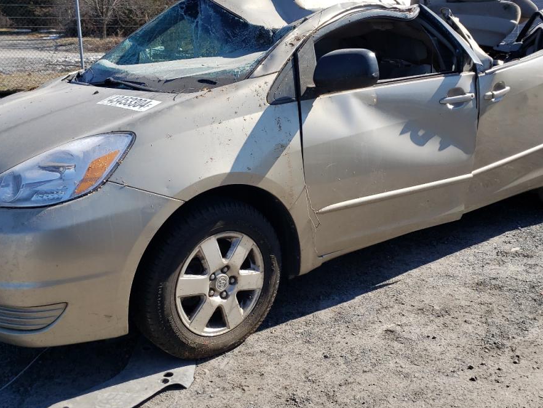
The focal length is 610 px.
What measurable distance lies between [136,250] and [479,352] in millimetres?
1701

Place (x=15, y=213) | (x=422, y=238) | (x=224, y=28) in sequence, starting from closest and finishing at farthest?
1. (x=15, y=213)
2. (x=224, y=28)
3. (x=422, y=238)

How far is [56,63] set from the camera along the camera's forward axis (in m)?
15.5

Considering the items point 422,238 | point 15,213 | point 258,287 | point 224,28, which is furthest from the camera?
point 422,238

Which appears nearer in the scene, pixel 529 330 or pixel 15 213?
pixel 15 213

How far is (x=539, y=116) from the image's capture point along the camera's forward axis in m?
4.19

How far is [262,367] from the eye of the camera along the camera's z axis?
2.89 metres

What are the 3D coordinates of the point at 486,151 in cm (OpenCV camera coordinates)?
(138, -34, 389)

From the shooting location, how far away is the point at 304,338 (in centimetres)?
313

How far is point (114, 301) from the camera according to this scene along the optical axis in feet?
8.50

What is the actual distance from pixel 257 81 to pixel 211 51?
2.16 ft

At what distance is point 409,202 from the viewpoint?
3553 mm

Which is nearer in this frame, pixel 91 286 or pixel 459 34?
pixel 91 286

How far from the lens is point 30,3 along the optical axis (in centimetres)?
1573

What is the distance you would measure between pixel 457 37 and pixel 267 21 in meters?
1.24

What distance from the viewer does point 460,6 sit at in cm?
486

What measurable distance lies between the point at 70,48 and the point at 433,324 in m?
15.2

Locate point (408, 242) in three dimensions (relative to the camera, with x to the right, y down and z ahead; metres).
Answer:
(0.99, 0.27, 4.40)

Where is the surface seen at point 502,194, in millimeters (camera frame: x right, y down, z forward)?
(1592, -69, 4186)

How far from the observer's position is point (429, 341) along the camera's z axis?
3.07m

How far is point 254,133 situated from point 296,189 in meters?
0.36

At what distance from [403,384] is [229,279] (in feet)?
3.00
